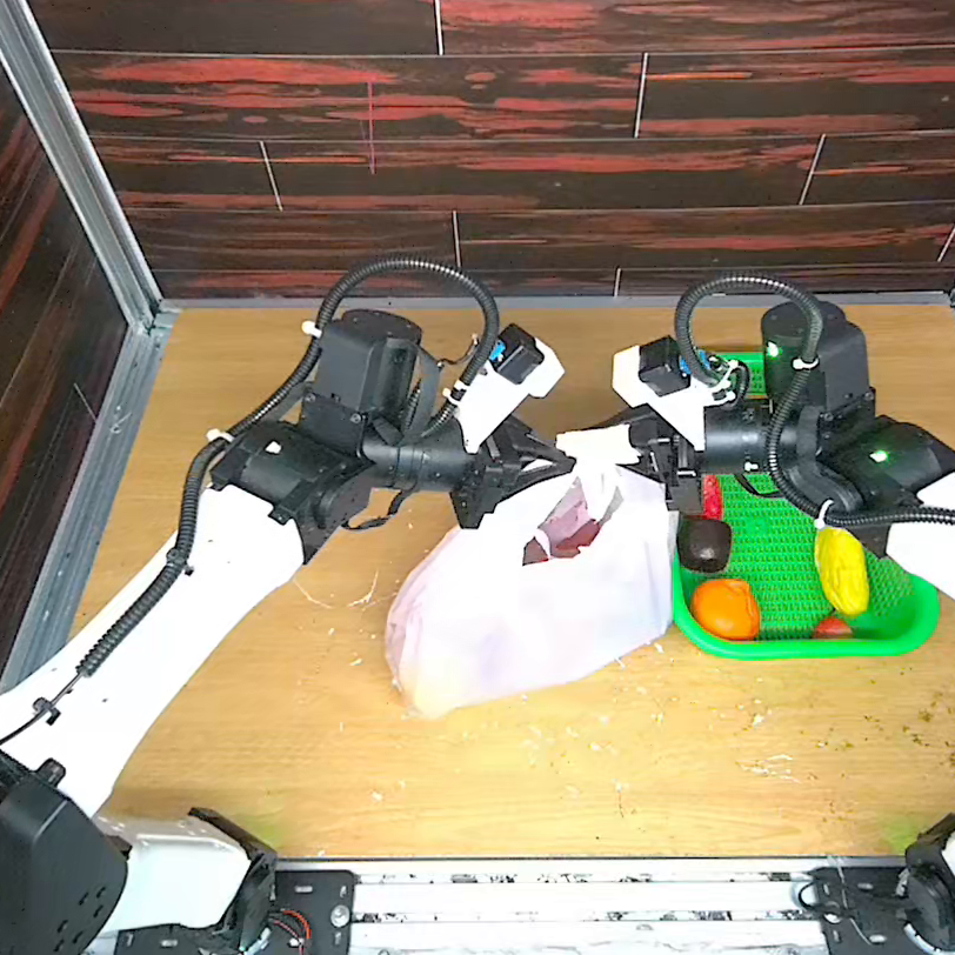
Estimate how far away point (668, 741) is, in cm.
85.8
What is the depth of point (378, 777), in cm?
83.5
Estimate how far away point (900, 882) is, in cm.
76.1
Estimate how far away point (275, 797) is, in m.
0.825
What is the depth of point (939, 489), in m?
0.544
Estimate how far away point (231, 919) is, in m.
0.652
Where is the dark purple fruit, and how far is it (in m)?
(703, 546), 0.926 m
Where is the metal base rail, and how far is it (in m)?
(472, 936), 0.755 m
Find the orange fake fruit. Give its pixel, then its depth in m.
(727, 608), 0.867 m
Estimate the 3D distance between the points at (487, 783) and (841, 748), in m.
0.349
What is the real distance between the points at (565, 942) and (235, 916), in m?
0.276
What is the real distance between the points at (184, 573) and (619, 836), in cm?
53.0
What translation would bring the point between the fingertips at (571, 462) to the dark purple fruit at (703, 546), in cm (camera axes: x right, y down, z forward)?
15.7, 11.0, 22.4
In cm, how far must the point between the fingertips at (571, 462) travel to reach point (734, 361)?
16.7
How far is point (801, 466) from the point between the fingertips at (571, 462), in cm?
18.6
